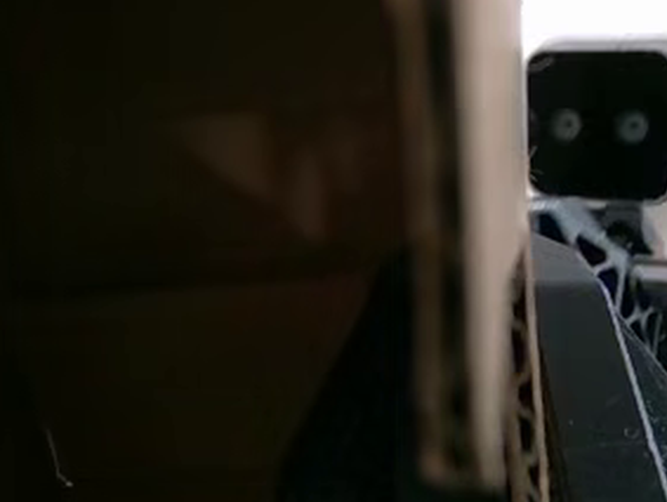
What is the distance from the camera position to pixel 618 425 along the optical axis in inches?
2.59

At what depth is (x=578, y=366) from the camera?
0.07 meters

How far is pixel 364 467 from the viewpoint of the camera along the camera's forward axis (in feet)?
0.22

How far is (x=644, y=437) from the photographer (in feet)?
0.21

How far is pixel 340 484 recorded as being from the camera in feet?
0.22

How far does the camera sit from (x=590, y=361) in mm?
69

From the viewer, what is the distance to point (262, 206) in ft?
0.47
